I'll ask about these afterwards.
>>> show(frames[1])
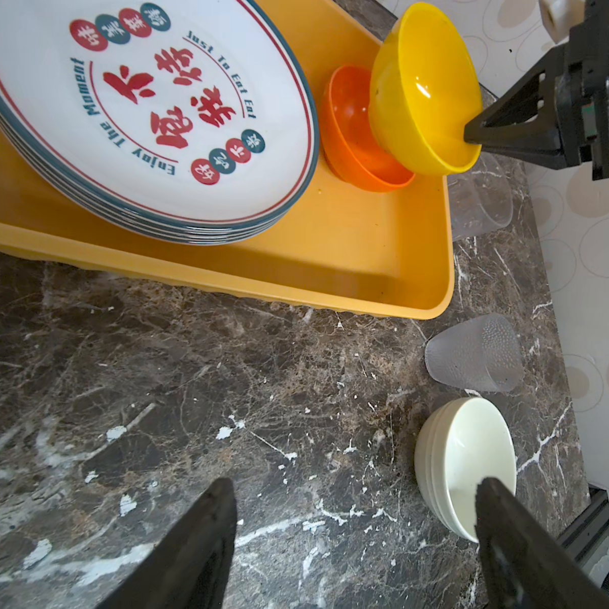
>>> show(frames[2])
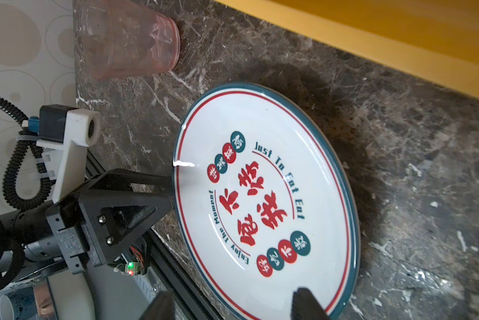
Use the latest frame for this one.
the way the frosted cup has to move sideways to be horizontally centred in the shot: right.
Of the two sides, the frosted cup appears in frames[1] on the right.
